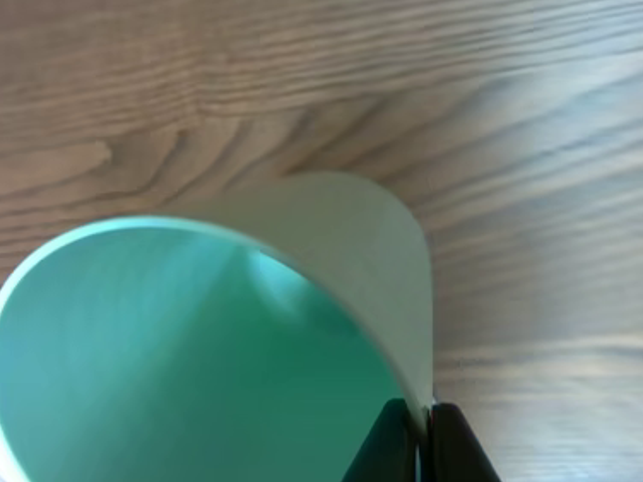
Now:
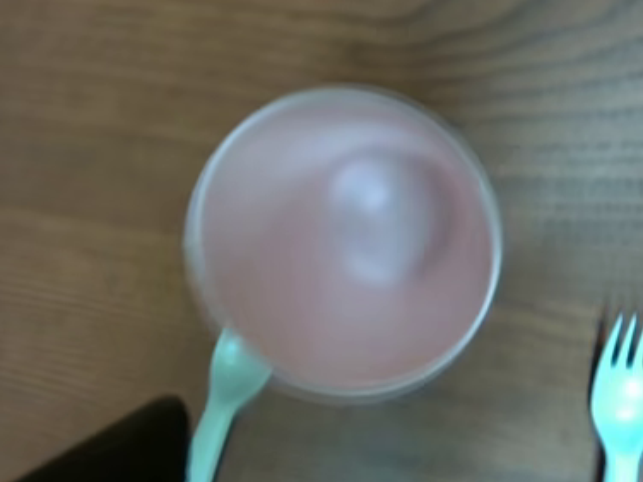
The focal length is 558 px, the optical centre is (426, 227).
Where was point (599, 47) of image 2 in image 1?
[296, 161]
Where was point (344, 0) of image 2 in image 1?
[99, 184]
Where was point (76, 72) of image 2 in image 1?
out of view
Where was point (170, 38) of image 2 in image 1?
out of view
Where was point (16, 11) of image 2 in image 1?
out of view
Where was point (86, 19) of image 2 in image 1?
out of view
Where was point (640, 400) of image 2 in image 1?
hidden
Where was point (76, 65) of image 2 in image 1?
out of view
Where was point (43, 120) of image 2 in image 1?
out of view
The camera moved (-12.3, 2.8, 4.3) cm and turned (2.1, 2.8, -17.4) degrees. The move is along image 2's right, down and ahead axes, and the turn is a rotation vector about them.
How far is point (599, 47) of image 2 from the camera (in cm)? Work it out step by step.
Match in image 1: (296, 161)
Lens distortion: small
With the camera's turn undone = (296, 161) rotated by (-2.1, -2.8, 17.4) degrees = (291, 141)
Shift in x = 291 - 599 = -308 px
Pixels from centre = 291 - 426 = -135 px
Depth = (focal length · move right - pixels from centre · move ahead) / shift = (558 · (-12.3) - (-135) · 4.3) / (-308) = (-6863.4 - (-580.5)) / (-308) = -6282.9 / (-308) = 20.4 cm
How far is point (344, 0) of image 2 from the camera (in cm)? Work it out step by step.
Match in image 1: (99, 184)
Lens distortion: small
With the camera's turn undone = (99, 184) rotated by (-2.1, -2.8, 17.4) degrees = (89, 101)
Shift in x = 89 - 344 = -255 px
Pixels from centre = 89 - 426 = -337 px
Depth = (focal length · move right - pixels from centre · move ahead) / shift = (558 · (-12.3) - (-337) · 4.3) / (-255) = (-6863.4 - (-1449.1)) / (-255) = -5414.3 / (-255) = 21.2 cm
